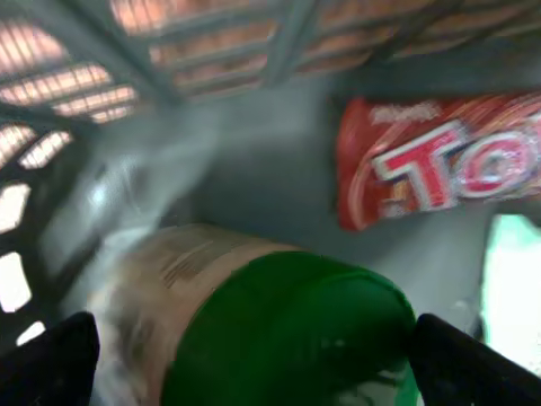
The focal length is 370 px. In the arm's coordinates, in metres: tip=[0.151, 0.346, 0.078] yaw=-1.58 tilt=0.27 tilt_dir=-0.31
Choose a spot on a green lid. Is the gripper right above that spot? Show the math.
Green lid: at (306, 332)
Where the gripper would land: (248, 333)
Gap right in the picture ≈ 0.010 m
Gap up in the picture ≈ 0.012 m
Picture right, in the arm's axes = (cos(yaw), sin(yaw)) = (cos(-1.58), sin(-1.58)) = (-0.009, -1.000)
Picture up, in the arm's axes = (-sin(yaw), cos(yaw)) = (1.000, -0.009)
Move = gap right * picture right + gap up * picture up = 0.010 * (-0.009, -1.000) + 0.012 * (1.000, -0.009) = (0.012, -0.010) m
New position = tip + move = (0.151, 0.346) + (0.012, -0.010) = (0.163, 0.336) m
Distance to move = sqrt(0.012^2 + (-0.010)^2) = 0.016 m
Lined up (within 0.02 m)? 0.016 < 0.02, so yes
